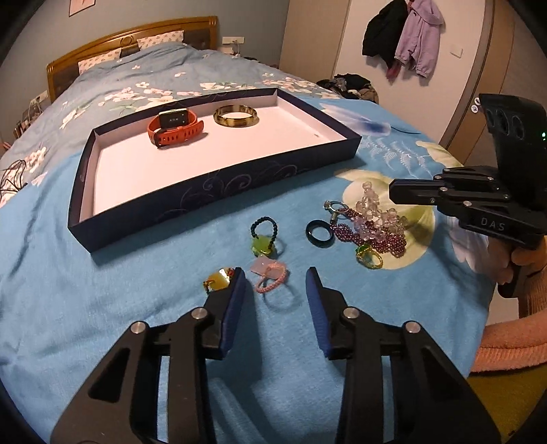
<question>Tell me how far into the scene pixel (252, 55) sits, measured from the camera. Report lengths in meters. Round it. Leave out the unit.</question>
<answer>1.90</answer>
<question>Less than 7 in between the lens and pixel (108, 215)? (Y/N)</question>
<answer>Y</answer>
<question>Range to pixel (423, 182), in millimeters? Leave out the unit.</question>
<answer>143</answer>
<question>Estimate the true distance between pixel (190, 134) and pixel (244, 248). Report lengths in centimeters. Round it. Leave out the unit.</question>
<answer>16</answer>
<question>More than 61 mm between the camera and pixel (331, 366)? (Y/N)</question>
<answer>Y</answer>
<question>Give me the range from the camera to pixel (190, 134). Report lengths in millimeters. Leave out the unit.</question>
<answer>217</answer>
